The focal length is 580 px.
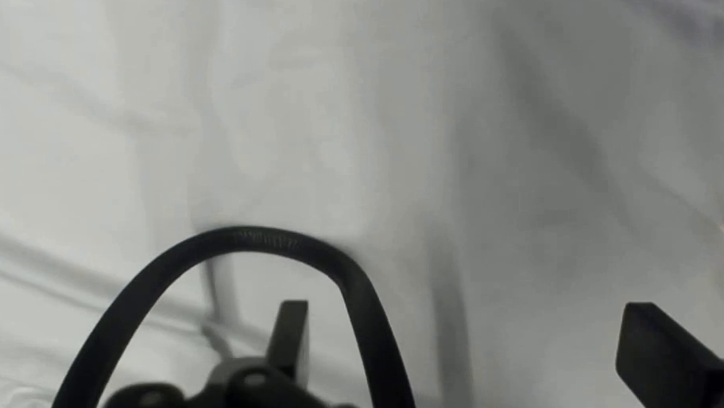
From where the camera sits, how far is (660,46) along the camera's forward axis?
0.892ft

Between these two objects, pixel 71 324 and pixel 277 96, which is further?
pixel 71 324

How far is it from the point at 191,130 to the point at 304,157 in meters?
0.065

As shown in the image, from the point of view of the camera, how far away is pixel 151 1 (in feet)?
1.023

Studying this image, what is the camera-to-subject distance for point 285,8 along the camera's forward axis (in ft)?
0.988

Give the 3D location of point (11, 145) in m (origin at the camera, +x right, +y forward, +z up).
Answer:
(-0.204, 0.340, 0.033)

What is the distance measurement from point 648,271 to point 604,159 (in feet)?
0.196

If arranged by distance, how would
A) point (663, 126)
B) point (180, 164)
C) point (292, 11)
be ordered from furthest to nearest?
point (180, 164)
point (292, 11)
point (663, 126)

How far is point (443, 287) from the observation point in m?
0.308

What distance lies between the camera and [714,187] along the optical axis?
0.276 metres

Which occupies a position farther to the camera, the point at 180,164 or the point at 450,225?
the point at 180,164

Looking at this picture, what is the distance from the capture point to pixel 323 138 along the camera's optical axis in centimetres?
30.9

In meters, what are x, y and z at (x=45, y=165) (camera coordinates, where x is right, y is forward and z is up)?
(-0.183, 0.339, 0.022)

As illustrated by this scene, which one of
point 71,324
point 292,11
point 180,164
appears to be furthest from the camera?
point 71,324

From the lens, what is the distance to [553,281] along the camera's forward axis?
0.296 metres

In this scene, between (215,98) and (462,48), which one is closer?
(462,48)

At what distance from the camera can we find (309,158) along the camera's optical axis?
12.26 inches

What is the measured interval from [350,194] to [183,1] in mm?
131

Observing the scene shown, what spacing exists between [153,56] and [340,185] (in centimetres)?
12.2

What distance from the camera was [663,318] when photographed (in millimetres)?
143

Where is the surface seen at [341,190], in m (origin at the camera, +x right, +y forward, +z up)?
(-0.011, 0.311, 0.007)

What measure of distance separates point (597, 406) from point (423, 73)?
0.194 meters

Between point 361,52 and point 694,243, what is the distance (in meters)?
0.186
